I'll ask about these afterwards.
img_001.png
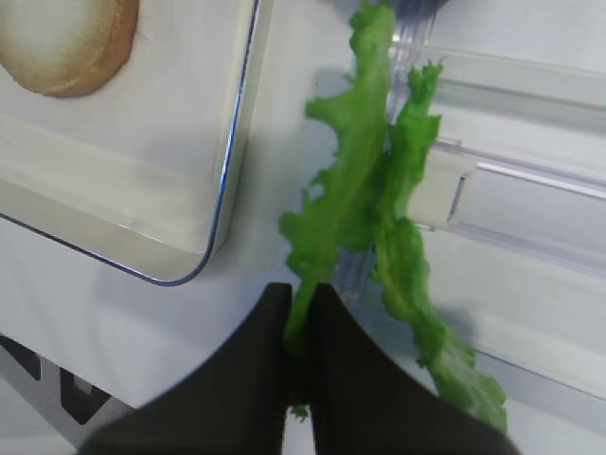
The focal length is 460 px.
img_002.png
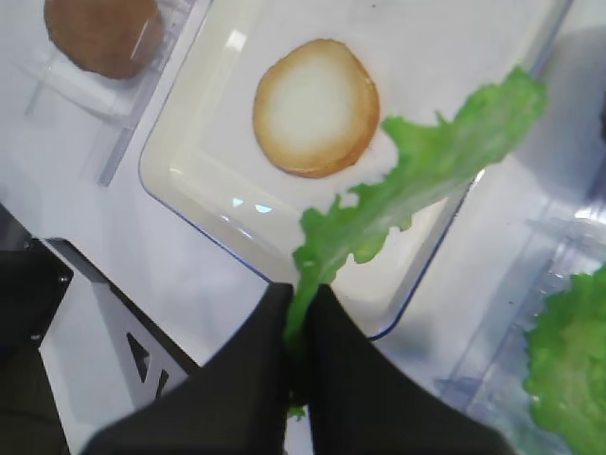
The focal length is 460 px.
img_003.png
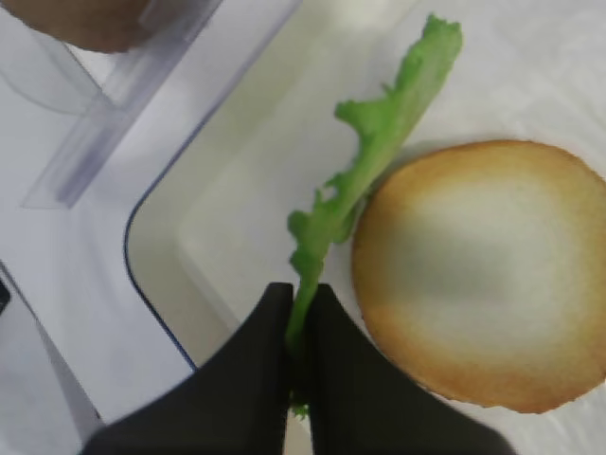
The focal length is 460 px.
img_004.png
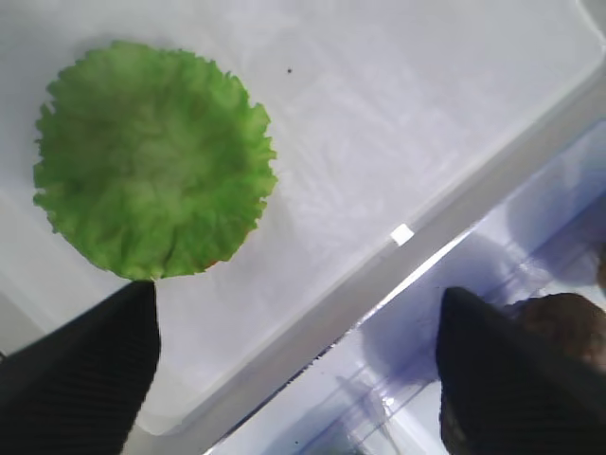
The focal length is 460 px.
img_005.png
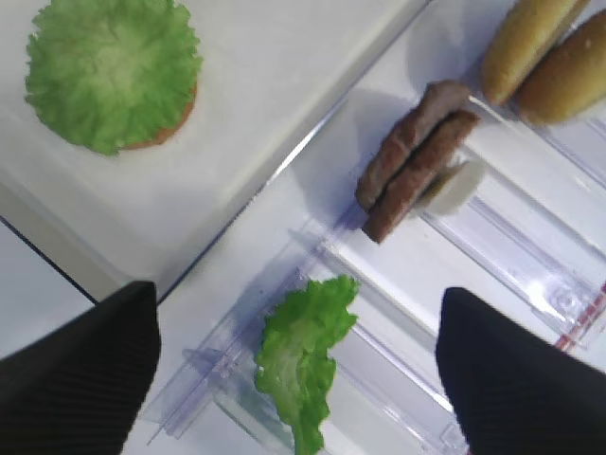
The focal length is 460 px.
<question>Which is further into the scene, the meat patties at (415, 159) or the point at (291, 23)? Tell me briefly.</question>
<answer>The point at (291, 23), by depth.</answer>
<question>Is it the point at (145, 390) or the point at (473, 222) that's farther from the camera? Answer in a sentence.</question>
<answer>That would be the point at (473, 222).</answer>
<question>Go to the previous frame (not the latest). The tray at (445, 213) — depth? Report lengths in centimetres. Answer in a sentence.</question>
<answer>I'd say 26.8 centimetres.</answer>
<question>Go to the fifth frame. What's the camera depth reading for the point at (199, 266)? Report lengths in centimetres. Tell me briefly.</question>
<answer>Estimated at 31.7 centimetres.</answer>
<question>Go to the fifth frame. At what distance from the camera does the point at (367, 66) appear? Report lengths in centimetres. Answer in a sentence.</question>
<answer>The point at (367, 66) sits about 32.4 centimetres away.</answer>
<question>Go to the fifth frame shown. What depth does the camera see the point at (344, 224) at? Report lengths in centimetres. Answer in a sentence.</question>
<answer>The depth is 31.9 centimetres.</answer>
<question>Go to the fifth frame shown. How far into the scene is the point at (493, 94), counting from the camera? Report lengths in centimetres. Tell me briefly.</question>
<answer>About 26.9 centimetres.</answer>
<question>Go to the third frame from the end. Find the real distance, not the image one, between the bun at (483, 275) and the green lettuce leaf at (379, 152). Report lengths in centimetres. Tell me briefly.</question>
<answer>Around 6.1 centimetres, point to point.</answer>
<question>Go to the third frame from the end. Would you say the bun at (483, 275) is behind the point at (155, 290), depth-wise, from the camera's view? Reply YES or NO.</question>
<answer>NO</answer>
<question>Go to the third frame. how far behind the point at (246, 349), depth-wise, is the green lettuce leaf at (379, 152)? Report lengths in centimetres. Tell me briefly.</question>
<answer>by 5.6 centimetres</answer>
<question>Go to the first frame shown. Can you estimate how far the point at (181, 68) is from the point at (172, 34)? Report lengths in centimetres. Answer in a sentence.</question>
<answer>The distance is about 1.7 centimetres.</answer>
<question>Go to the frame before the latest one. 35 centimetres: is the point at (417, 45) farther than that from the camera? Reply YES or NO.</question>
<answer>NO</answer>
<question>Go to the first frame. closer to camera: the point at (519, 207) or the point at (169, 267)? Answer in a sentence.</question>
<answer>The point at (519, 207) is closer to the camera.</answer>
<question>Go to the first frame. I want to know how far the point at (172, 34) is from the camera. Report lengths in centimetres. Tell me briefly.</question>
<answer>About 22.6 centimetres from the camera.</answer>
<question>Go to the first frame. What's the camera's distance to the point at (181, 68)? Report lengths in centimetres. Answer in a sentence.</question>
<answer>Its depth is about 22.7 centimetres.</answer>
